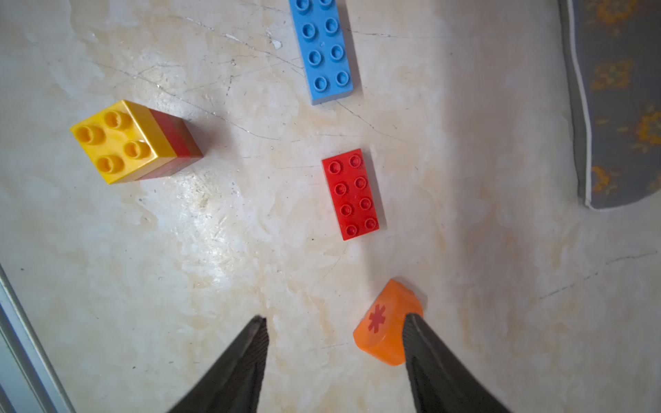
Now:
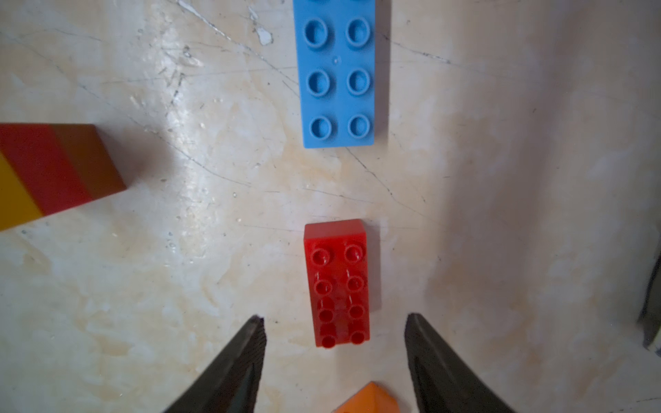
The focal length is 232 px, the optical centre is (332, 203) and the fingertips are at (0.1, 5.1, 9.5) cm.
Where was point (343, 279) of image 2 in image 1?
[352, 181]
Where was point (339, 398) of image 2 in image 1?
[370, 298]
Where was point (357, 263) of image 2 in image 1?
[358, 166]
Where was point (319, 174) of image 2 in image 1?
[323, 123]
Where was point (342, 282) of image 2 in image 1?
[352, 183]
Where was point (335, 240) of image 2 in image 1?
[341, 155]
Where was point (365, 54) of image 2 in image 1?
[338, 37]
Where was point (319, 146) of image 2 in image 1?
[321, 99]
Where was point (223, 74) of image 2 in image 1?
[256, 71]
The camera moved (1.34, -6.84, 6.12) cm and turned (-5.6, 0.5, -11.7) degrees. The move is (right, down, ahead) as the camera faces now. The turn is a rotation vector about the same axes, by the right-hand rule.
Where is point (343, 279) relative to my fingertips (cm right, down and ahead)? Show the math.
Match in image 1: (352, 181)
Lens distortion: small
Corrected for the turn = (352, 181) rotated by (5.6, -0.5, 11.7) degrees = (357, 162)
Parallax in y = 162 - 279 = -117 px
Pixels from centre = 162 - 203 = -41 px
Depth = (focal length * move down - pixels from centre * move ahead) / parallax = (232 * (-6.84) - (-41) * 6.12) / (-117) = (-1586.88 - (-250.92)) / (-117) = -1335.96 / (-117) = 11.4 cm
Right of the camera: about 0.5 cm
Down from the camera: about 3.5 cm
Offset = (right, down, depth) - fingertips = (0.5, 3.5, 11.4) - (0.1, 5.1, 9.5) = (0.4, -1.6, 1.9) cm
Would closing now pinch that exact spot? no
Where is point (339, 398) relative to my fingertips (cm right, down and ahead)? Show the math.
Match in image 1: (370, 298)
Lens distortion: small
Corrected for the turn = (370, 298) rotated by (5.6, -0.5, 11.7) degrees = (350, 278)
Parallax in y = 278 - 398 = -120 px
Pixels from centre = 278 - 203 = 75 px
Depth = (focal length * move down - pixels from centre * move ahead) / parallax = (232 * (-6.84) - 75 * 6.12) / (-120) = (-1586.88 - 459) / (-120) = -2045.88 / (-120) = 17.0 cm
Right of the camera: about 0.5 cm
Down from the camera: about 13.4 cm
Offset = (right, down, depth) - fingertips = (0.5, 13.4, 17.0) - (0.1, 5.1, 9.5) = (0.4, 8.3, 7.5) cm
Would closing now pinch that exact spot? no
